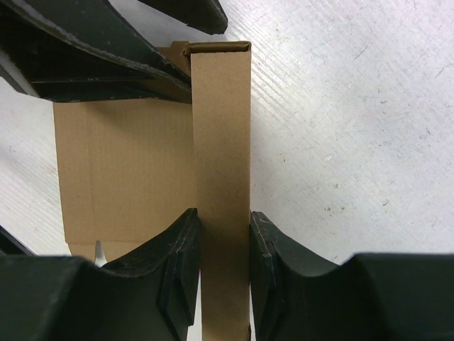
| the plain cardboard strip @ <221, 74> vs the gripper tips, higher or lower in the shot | Higher. |
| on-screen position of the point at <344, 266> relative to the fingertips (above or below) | Below. |
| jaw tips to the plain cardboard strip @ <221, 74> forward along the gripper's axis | 1.8 centimeters. |
